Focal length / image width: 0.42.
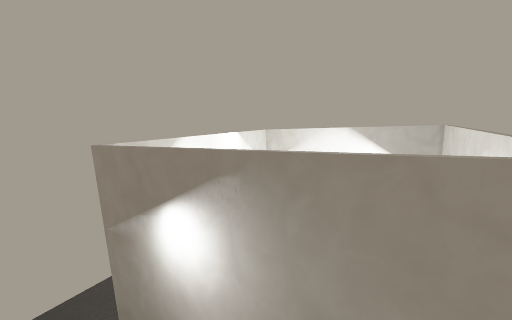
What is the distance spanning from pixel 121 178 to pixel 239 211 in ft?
5.11

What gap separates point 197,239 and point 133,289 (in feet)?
4.96

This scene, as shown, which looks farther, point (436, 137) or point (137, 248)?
point (436, 137)

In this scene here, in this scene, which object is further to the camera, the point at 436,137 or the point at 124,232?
the point at 436,137

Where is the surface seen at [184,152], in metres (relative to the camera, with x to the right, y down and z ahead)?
(-0.572, -0.060, 1.806)

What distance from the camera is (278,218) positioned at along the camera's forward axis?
1430mm

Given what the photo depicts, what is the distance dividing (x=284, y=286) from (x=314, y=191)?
2.317ft

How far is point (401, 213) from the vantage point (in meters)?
1.06

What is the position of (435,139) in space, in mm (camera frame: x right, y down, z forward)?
(3300, -377, 4148)

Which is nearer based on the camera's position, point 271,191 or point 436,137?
point 271,191

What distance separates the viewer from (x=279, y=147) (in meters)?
5.88

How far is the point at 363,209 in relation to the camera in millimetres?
1148

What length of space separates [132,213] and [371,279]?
2.27 meters

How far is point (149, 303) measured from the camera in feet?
8.26

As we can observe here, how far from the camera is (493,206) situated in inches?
34.94

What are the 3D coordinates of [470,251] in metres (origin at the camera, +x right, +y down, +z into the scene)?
(0.900, 0.384, 0.947)

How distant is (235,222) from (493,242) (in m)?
1.32

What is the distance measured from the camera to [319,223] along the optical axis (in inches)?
50.70

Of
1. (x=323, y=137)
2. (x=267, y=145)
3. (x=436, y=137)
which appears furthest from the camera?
(x=267, y=145)

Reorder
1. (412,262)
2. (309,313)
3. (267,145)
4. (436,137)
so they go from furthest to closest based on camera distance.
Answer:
(267,145) > (436,137) > (309,313) > (412,262)

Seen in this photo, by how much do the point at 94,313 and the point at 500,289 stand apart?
434.9 centimetres

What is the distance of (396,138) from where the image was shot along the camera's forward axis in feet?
14.66

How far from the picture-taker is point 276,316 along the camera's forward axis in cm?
156.7
